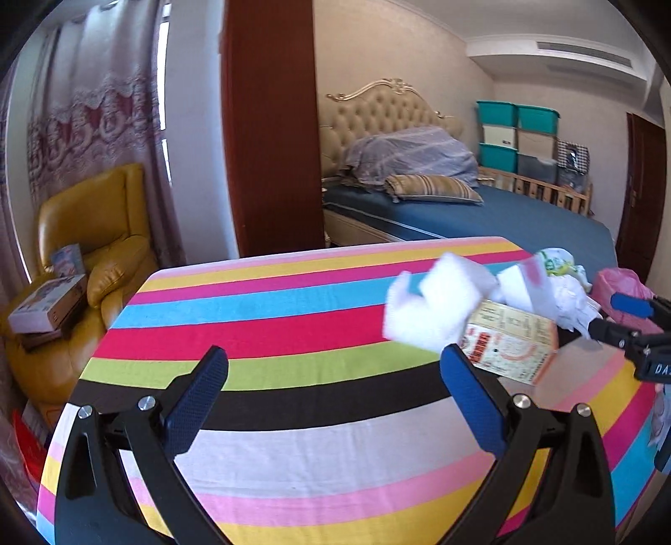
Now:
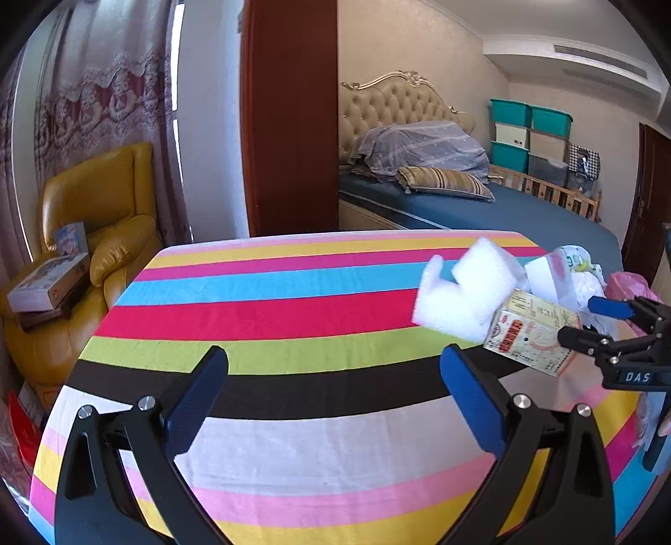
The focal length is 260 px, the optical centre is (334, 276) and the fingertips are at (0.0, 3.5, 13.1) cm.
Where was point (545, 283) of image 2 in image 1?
[518, 291]
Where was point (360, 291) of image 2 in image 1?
[334, 308]
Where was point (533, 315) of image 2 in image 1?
[501, 327]
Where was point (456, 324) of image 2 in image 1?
[424, 338]
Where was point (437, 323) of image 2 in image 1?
[406, 338]
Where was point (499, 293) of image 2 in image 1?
[463, 307]
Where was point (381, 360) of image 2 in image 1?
[350, 375]
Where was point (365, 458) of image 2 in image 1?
[331, 465]
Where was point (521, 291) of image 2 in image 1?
[491, 302]
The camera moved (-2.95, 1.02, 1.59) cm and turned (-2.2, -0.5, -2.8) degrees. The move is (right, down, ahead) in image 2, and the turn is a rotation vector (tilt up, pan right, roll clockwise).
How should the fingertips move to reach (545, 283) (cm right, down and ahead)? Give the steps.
Match in image 1: (518, 291)
Lens distortion: too large to triangulate
Estimated depth ≈ 21.5 cm
Right of the camera ≈ 23.2 cm
Down from the camera ≈ 0.7 cm
From the fingertips = (right, down, depth) - fingertips = (23.2, 0.7, 21.5) - (0.0, 3.5, 13.1) = (23.2, -2.8, 8.4) cm
Is that point where the fingertips would close? no
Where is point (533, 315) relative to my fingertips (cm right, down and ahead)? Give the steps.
Match in image 1: (501, 327)
Lens distortion: too large to triangulate
Estimated depth ≈ 18.6 cm
Right of the camera ≈ 18.4 cm
Down from the camera ≈ 3.6 cm
From the fingertips = (right, down, depth) - fingertips = (18.4, 3.6, 18.6) - (0.0, 3.5, 13.1) = (18.4, 0.1, 5.5) cm
Is that point where the fingertips would close? no
